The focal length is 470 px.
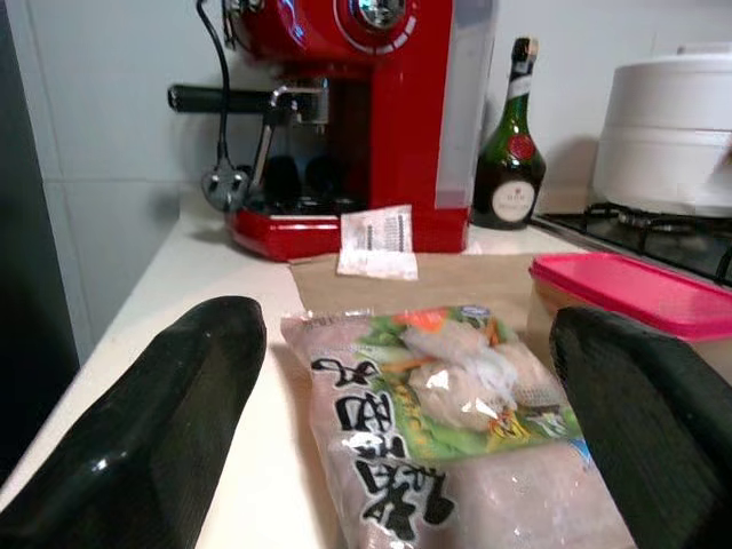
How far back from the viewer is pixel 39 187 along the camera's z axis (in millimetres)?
508

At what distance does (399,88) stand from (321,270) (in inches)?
7.07

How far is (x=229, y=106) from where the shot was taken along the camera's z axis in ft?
1.542

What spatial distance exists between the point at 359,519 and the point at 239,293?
0.259 meters

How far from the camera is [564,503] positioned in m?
0.146

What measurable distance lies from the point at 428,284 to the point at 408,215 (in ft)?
0.286

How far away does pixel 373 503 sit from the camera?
140 mm

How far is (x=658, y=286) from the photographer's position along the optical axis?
0.219 meters

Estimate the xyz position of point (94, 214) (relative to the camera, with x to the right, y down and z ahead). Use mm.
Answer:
(-351, -78, 591)

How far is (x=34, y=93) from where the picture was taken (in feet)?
1.743

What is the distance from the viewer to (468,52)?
428 mm

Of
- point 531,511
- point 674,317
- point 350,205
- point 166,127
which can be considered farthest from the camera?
point 166,127

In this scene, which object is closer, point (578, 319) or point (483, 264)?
point (578, 319)

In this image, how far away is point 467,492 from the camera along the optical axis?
14.4 cm

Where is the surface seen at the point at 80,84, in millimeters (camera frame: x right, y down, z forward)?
(-336, -223, 538)

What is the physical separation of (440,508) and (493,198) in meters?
0.516

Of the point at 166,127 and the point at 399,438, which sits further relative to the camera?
the point at 166,127

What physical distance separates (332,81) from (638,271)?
38.1 cm

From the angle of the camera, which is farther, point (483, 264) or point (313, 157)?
point (313, 157)

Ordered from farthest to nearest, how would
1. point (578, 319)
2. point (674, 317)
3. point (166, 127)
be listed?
point (166, 127) → point (674, 317) → point (578, 319)

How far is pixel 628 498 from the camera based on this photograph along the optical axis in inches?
3.00

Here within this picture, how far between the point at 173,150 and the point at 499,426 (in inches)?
21.60

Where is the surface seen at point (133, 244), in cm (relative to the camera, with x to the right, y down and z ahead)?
(-31.3, -4.2, 61.5)
